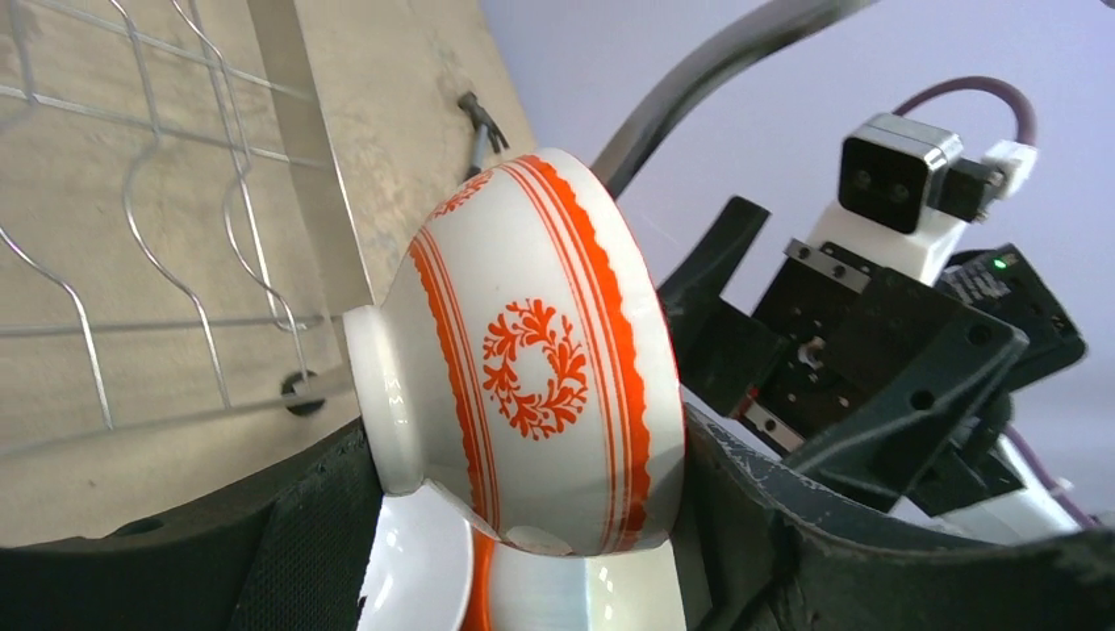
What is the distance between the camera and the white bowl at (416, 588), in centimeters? 28.9 cm
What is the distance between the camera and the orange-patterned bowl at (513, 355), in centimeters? 10.8 cm
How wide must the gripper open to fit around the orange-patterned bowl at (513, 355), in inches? 2.6 in
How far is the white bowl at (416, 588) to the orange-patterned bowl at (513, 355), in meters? 0.233 m
